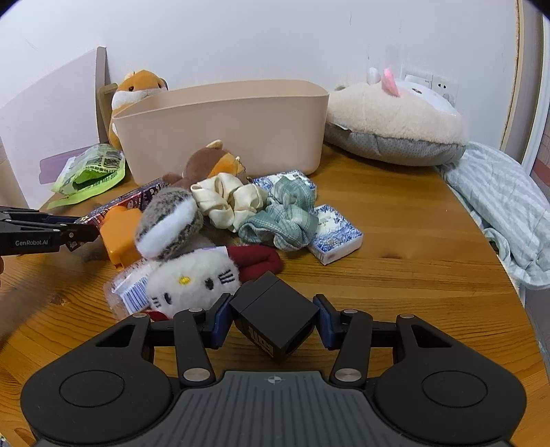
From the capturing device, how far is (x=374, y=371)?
146mm

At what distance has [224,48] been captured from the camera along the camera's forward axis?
0.480 meters

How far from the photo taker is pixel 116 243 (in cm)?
19.7

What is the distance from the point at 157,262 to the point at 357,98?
1.144 ft

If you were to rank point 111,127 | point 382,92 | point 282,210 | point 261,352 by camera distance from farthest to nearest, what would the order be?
point 111,127 → point 382,92 → point 282,210 → point 261,352

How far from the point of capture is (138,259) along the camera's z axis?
0.209 m

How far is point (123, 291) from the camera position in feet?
0.617

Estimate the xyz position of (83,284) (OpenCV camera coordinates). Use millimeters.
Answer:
(-193, 45, 207)

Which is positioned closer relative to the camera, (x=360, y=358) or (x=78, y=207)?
(x=360, y=358)

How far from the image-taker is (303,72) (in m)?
0.508

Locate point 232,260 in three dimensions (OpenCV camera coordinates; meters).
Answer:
(-0.030, 0.014, 0.192)

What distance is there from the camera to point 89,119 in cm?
51.6

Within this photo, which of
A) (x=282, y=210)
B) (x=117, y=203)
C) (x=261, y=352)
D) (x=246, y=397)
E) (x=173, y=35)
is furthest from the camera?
(x=173, y=35)

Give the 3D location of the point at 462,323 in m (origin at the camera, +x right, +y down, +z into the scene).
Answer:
(0.163, 0.071, 0.167)

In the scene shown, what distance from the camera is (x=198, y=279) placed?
0.161 m

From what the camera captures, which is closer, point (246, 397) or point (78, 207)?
point (246, 397)

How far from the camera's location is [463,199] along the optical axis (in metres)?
0.374

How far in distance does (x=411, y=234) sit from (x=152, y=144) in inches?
12.83

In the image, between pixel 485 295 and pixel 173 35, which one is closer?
pixel 485 295

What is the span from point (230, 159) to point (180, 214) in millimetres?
123

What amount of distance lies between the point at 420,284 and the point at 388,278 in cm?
3.2

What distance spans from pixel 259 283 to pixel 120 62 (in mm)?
755

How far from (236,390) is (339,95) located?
42.5cm
